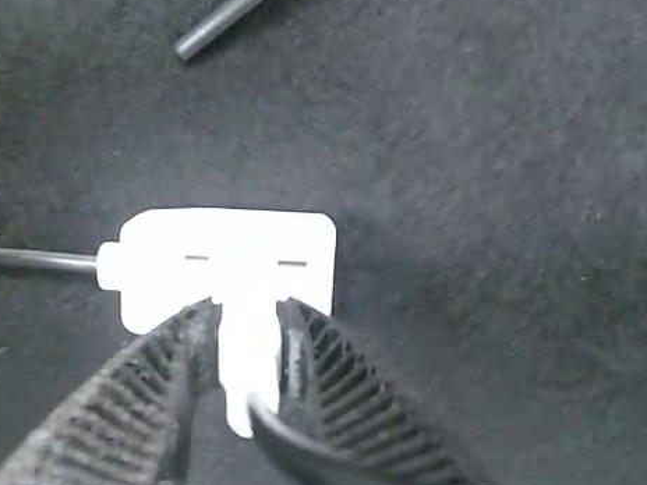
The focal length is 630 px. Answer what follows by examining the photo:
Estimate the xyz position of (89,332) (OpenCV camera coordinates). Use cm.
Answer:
(-6.2, 2.4, 16.4)

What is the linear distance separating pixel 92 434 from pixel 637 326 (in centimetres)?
12.8

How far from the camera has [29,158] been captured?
0.507ft

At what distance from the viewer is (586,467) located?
6.36 inches

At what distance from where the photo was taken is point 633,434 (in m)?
0.161

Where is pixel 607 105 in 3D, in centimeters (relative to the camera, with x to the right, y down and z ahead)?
(6.4, -3.1, 14.5)

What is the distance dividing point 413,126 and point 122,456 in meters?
0.097

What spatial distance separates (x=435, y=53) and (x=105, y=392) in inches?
3.98

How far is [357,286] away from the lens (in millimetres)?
156

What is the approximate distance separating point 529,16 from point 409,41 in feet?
0.087

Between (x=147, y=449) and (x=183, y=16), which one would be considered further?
(x=183, y=16)

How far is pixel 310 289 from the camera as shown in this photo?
0.150 metres

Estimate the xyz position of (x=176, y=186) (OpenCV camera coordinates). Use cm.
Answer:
(-3.6, -1.4, 15.4)

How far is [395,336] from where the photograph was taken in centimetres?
15.9

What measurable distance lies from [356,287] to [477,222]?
3.3 centimetres

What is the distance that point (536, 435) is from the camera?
160mm

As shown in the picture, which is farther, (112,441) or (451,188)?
(451,188)

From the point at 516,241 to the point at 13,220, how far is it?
12.5 cm

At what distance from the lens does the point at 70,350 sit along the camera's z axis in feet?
0.540

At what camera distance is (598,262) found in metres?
0.153
